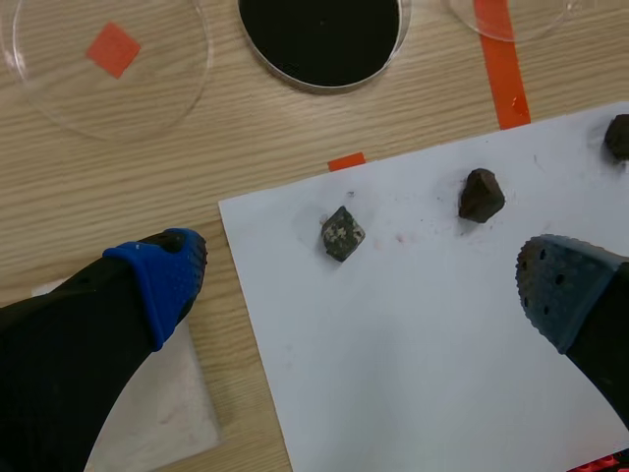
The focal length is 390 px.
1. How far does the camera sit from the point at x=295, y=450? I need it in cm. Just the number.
20.8
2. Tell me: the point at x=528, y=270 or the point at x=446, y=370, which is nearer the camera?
point at x=528, y=270
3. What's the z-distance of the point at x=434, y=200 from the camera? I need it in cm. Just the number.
21.4
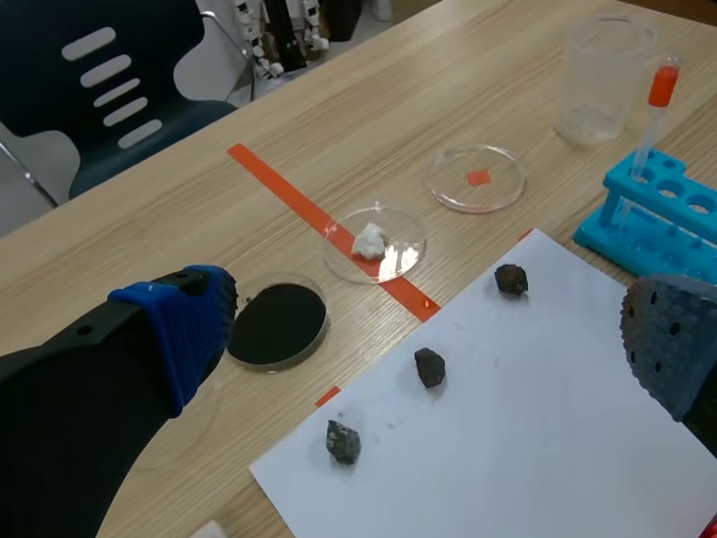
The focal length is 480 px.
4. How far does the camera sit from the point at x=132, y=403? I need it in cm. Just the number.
8.2
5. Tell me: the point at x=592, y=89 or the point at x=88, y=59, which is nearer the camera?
point at x=592, y=89
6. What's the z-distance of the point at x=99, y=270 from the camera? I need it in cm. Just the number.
45.6
